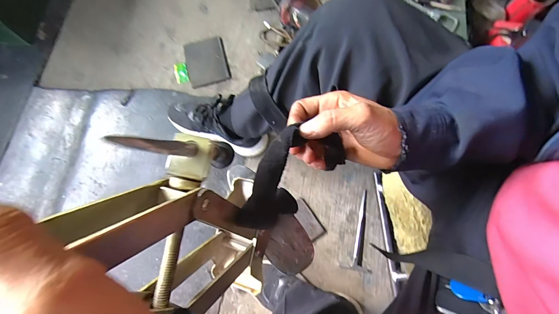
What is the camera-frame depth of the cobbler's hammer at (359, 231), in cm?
71.1
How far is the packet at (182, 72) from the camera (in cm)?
84.4
